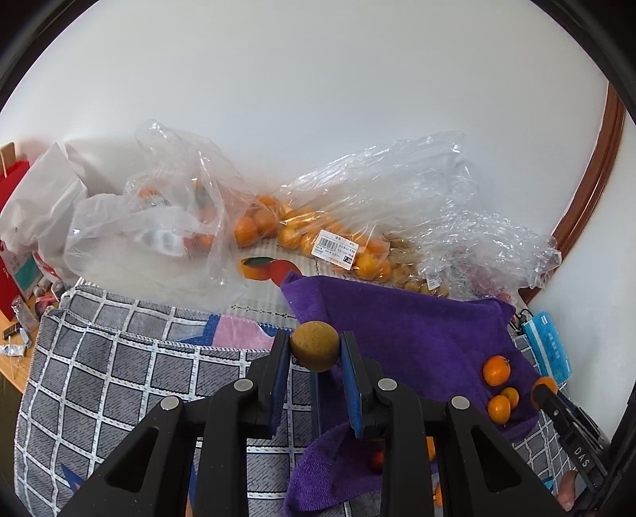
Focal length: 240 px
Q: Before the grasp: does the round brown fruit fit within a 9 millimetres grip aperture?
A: no
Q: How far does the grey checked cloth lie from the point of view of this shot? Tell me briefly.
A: About 154 millimetres from the camera.
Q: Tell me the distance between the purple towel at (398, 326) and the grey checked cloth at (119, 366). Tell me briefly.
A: Around 301 millimetres, point to point.
